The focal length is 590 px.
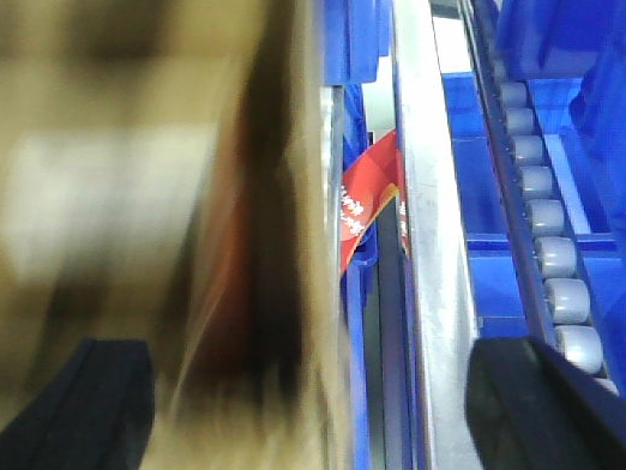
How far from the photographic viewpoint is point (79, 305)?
0.323m

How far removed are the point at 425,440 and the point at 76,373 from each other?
0.241 meters

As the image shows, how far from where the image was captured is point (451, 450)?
294mm

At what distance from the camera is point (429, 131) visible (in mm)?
431

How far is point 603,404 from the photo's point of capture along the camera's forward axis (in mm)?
86

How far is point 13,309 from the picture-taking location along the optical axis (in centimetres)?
32.3

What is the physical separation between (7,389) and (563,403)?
29.1cm

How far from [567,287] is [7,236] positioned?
1.137ft

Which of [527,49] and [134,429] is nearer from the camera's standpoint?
[134,429]

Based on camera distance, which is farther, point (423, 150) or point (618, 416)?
point (423, 150)

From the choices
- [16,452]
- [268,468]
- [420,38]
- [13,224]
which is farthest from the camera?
[420,38]

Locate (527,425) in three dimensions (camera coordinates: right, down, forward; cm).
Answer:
(3.1, 2.8, 8.8)

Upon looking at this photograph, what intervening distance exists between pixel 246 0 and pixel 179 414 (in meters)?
0.297

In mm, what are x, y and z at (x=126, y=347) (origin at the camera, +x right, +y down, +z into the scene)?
(-33, 20, 104)

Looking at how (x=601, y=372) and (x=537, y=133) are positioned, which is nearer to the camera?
(x=601, y=372)

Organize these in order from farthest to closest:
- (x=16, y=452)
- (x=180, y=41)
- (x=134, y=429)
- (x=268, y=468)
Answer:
(x=180, y=41) > (x=268, y=468) > (x=134, y=429) > (x=16, y=452)

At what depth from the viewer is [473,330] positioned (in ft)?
1.111

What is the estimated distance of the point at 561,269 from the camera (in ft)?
1.352

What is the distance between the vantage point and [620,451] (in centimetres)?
7.5

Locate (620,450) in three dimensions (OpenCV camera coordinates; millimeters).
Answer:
(38, 27, 75)

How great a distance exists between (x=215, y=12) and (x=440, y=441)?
28.4 centimetres

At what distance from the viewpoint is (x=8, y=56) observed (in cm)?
38.6

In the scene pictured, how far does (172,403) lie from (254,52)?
0.298 metres
